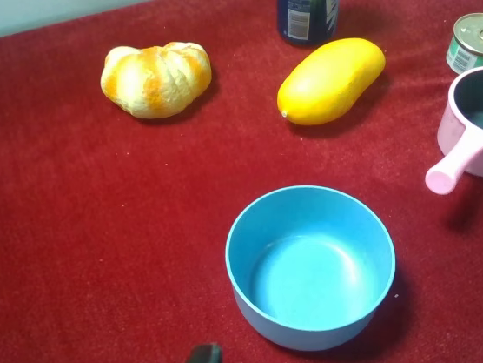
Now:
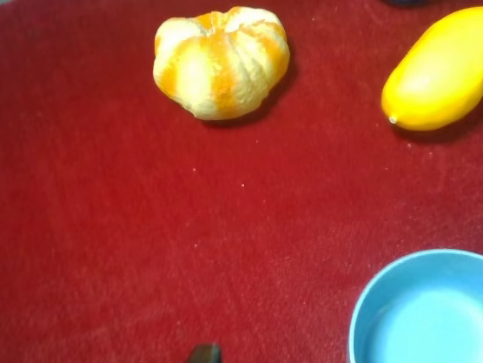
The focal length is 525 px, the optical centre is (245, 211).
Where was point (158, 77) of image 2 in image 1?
[103, 84]
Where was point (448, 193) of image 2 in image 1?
[329, 171]
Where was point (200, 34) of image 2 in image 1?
[139, 53]
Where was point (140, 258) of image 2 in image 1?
[75, 214]
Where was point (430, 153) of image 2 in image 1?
[317, 144]
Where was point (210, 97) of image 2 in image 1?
[142, 95]
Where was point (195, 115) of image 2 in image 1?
[132, 112]
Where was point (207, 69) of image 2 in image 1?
[140, 73]
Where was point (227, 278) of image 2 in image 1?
[145, 228]
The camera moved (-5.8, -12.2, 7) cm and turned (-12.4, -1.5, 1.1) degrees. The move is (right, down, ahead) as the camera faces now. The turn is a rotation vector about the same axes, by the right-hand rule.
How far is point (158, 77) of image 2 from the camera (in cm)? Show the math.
In image 1: (103, 84)
Lens distortion: small
Without the rotation = (103, 84) rotated by (12.4, 1.5, -1.1) degrees = (103, -41)
Shift in y = -41 - 77 = -118 px
Pixels from centre = -41 - 211 = -252 px
Depth = (focal length · move down - pixels from centre · move ahead) / shift = (525 · (-12.2) - (-252) · 7) / (-118) = (-6405 - (-1764)) / (-118) = -4641 / (-118) = 39.3 cm
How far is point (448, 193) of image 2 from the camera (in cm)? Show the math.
In image 1: (329, 171)
Lens distortion: small
Without the rotation = (329, 171) rotated by (12.4, 1.5, -1.1) degrees = (345, 51)
Shift in y = 51 - 193 = -142 px
Pixels from centre = 51 - 211 = -160 px
Depth = (focal length · move down - pixels from centre · move ahead) / shift = (525 · (-12.2) - (-160) · 7) / (-142) = (-6405 - (-1120)) / (-142) = -5285 / (-142) = 37.2 cm
